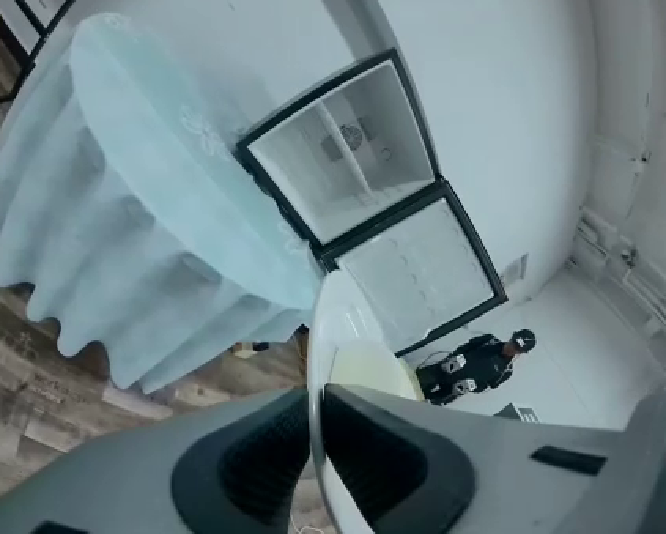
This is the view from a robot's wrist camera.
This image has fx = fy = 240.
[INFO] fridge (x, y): (364, 152)
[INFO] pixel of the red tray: No red tray in this image
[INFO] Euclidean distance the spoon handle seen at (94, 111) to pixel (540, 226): Not in view
